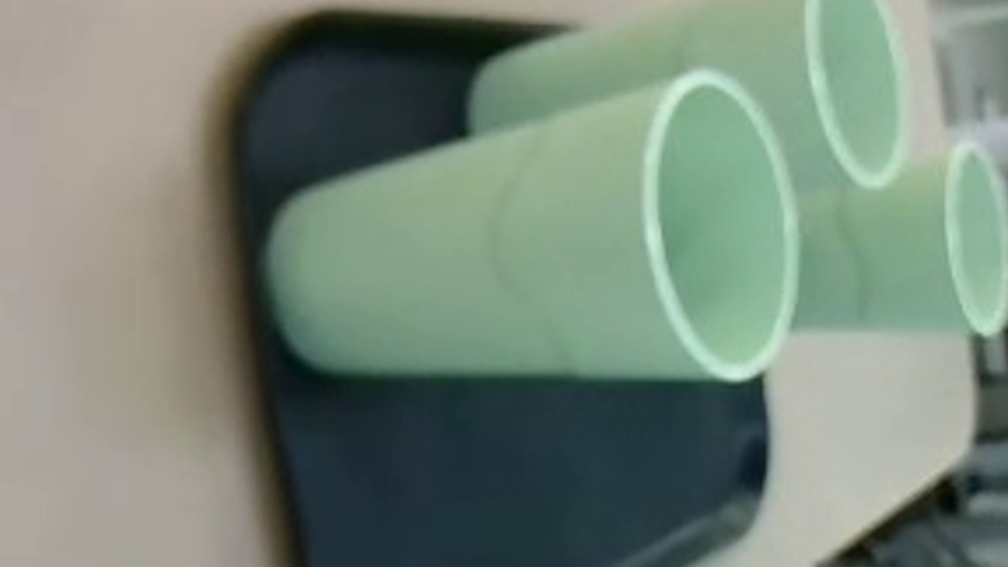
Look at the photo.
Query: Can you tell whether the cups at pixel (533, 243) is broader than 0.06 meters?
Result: yes
